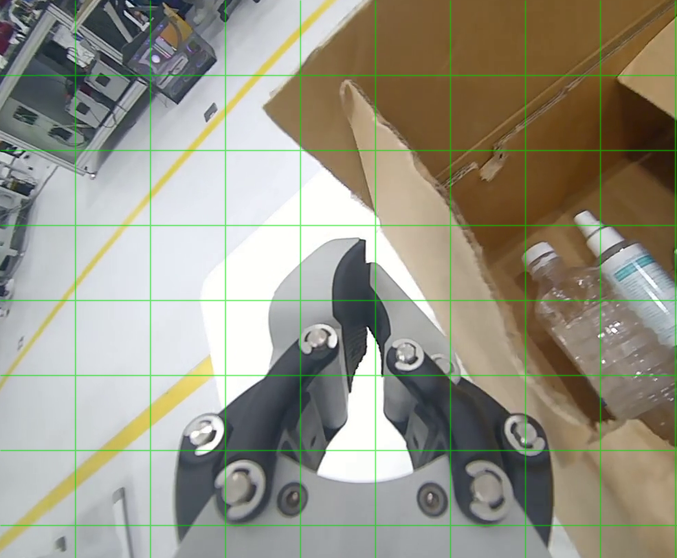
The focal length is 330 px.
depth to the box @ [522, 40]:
0.16 m.
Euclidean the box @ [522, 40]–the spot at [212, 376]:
1.54 m.
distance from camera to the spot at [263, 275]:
0.54 m.
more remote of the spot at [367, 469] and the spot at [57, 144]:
The spot at [57, 144].
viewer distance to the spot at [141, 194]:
2.39 m.
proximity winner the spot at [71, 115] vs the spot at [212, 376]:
The spot at [212, 376].
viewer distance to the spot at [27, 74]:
2.59 m.
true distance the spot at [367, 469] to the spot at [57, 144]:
3.70 m.
